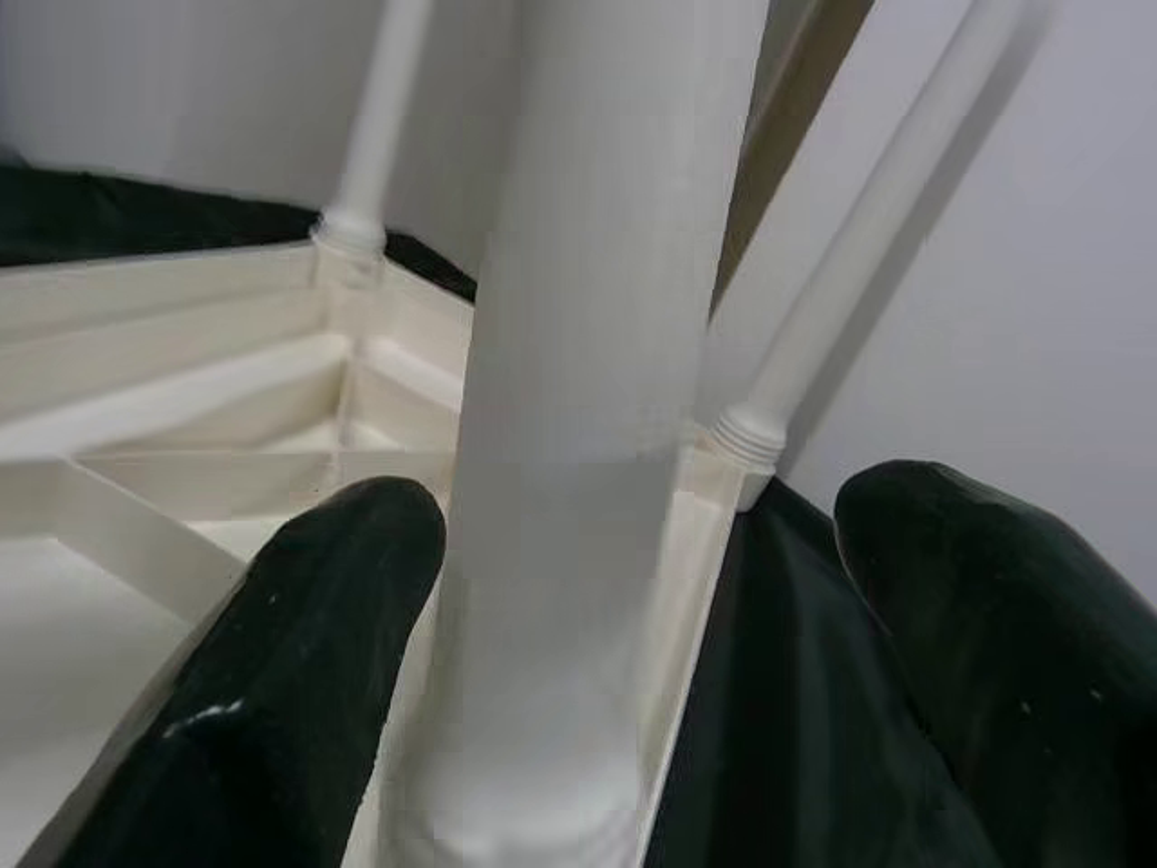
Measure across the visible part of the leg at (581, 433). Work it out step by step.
Actual size ≈ 3.2 cm
Endpoints: (463, 416), (681, 449)
Size in the image = √((681 − 463)² + (449 − 416)²) = 220 px
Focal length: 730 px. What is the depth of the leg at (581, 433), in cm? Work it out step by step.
Depth = focal length × actual size ÷ size in the image = 730 × 3.2 ÷ 220 = 10.6 cm
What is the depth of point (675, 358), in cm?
10.0
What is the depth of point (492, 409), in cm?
10.3
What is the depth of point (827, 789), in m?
0.31
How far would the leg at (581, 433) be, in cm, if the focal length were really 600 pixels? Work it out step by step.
Depth = focal length × actual size ÷ size in the image = 600 × 3.2 ÷ 220 = 8.7 cm
